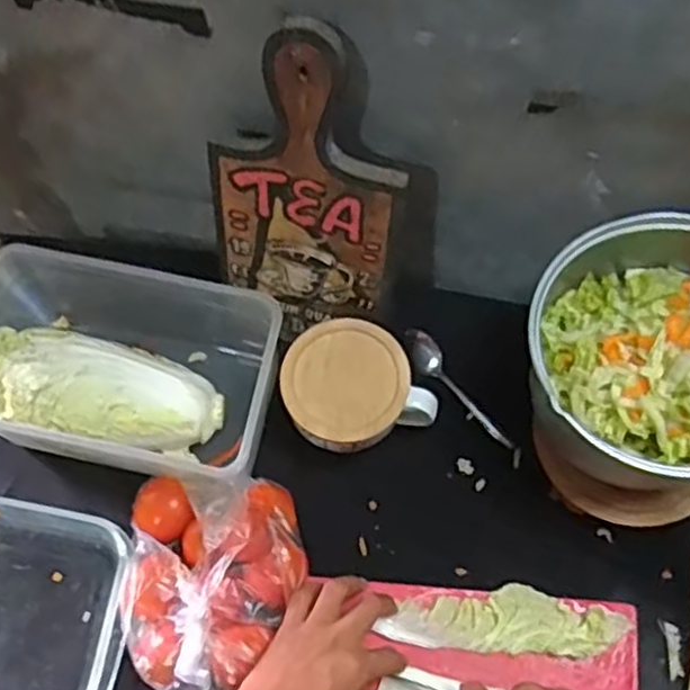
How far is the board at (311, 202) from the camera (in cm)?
56.4
